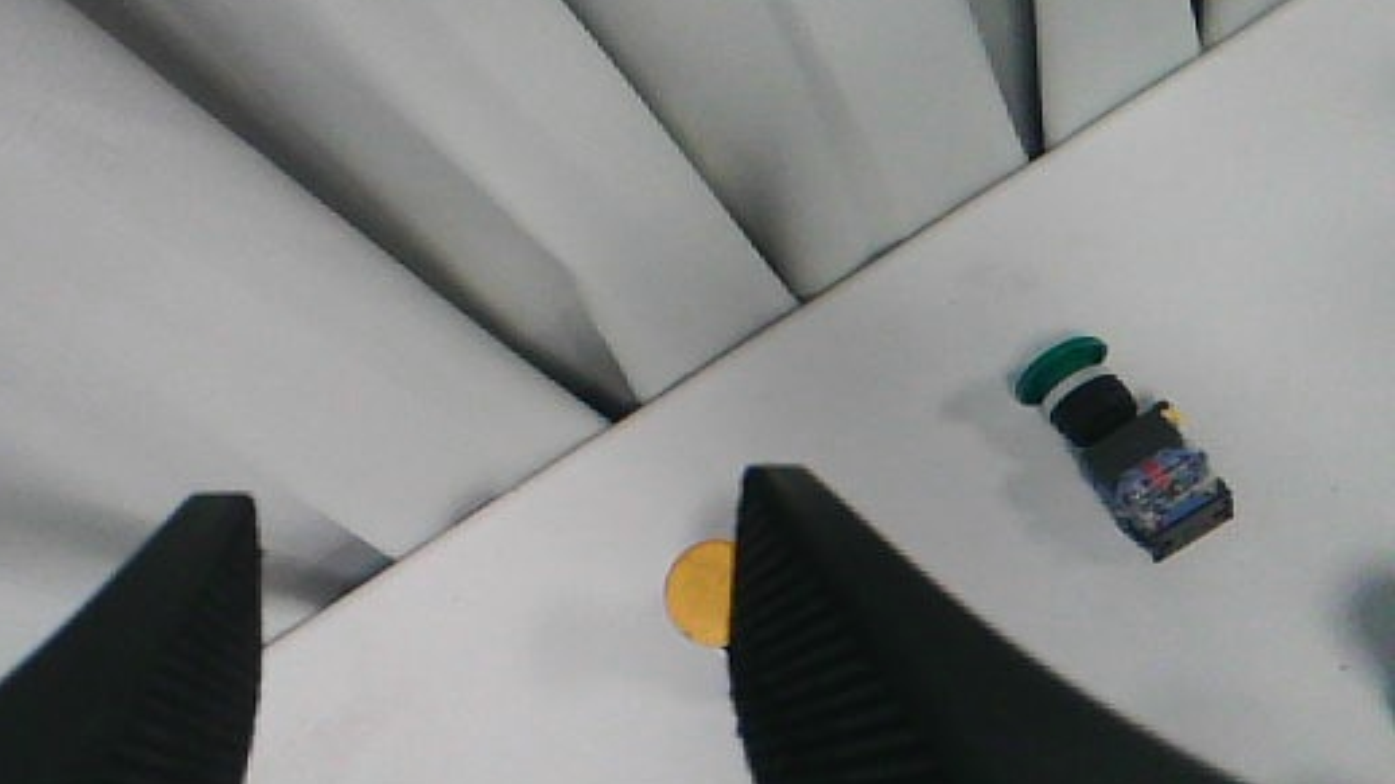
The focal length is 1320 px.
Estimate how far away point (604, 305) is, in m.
0.533
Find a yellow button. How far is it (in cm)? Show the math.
Pixel: (698, 585)
Edges: (695, 642), (702, 542)
Size in the image = sqrt((702 - 695)^2 + (642 - 542)^2) = 100 px
Actual size ≈ 3.5 cm
Distance = focal length * actual size / size in the image = 1320 * 3.5 / 100 = 46.2 cm
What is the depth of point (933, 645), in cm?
8.7
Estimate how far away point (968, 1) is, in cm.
50.7
